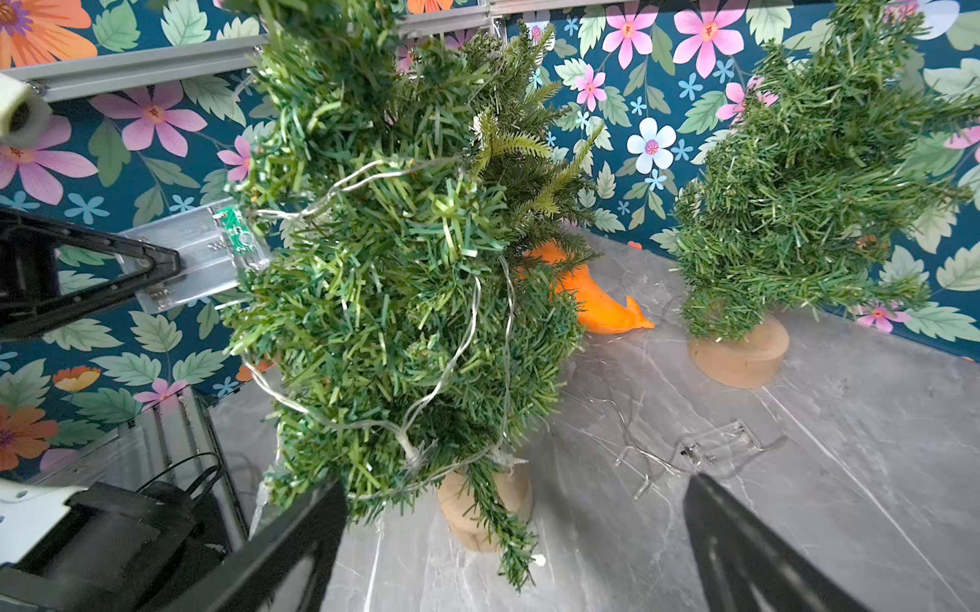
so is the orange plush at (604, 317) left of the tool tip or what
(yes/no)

no

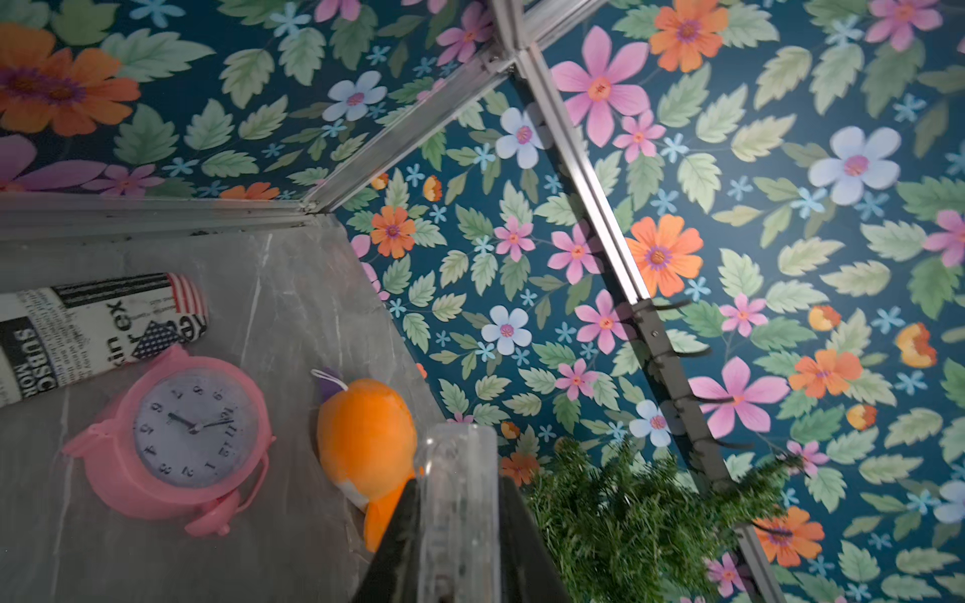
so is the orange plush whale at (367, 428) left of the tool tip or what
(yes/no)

yes

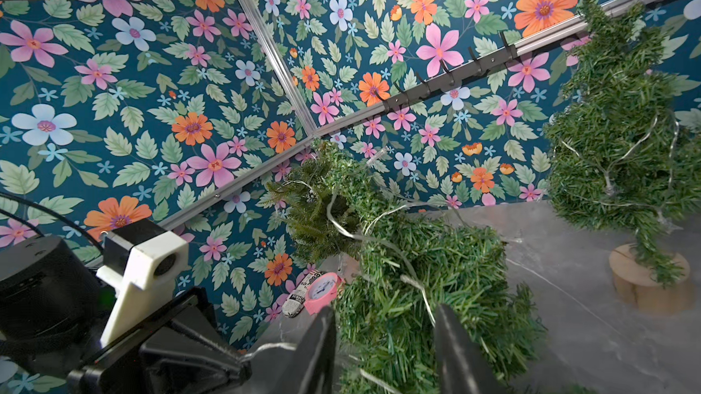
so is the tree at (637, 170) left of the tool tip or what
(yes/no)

no

